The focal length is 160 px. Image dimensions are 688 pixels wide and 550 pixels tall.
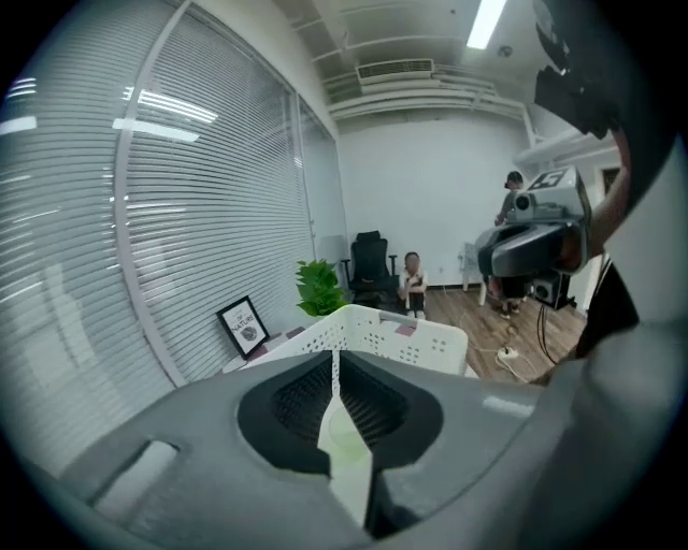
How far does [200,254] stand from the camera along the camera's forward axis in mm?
450

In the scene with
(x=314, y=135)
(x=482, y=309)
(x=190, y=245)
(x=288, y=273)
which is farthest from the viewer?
(x=482, y=309)

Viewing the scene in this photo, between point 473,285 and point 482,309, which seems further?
point 473,285

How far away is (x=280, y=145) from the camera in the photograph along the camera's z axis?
0.843 m

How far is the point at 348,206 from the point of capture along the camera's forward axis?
2.263 meters

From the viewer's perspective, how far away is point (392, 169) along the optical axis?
6.644ft

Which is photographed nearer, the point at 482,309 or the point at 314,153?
the point at 314,153

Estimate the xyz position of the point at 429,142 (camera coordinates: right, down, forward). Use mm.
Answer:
(1287, -1888, 1806)

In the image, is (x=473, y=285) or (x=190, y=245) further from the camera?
(x=473, y=285)

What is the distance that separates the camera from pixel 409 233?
2.194 meters

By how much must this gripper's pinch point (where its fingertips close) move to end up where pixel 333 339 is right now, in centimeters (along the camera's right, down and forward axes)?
(-2.4, 10.1, 24.2)

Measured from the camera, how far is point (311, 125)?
1.239m

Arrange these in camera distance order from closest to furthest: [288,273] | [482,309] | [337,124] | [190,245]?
[190,245]
[288,273]
[482,309]
[337,124]

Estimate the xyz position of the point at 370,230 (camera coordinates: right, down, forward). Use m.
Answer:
(0.431, -0.608, 2.292)

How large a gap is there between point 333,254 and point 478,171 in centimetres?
248.0

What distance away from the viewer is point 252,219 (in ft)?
2.233

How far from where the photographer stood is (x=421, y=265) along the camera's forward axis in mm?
2263

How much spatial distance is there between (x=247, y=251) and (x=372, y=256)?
1.747 m

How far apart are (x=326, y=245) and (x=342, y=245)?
545 millimetres

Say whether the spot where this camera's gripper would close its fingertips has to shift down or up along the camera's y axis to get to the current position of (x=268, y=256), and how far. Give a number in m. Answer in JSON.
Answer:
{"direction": "up", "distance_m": 0.134}

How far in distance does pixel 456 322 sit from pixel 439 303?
456 mm

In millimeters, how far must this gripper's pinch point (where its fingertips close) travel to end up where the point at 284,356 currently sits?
219

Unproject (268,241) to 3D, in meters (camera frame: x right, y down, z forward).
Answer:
(-0.370, -0.159, 0.781)

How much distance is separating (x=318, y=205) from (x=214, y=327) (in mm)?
1219

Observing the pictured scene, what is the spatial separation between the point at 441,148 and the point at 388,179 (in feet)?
3.134

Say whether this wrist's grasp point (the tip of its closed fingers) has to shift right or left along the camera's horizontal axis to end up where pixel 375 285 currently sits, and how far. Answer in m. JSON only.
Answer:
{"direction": "right", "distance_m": 0.384}

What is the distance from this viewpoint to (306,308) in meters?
0.567
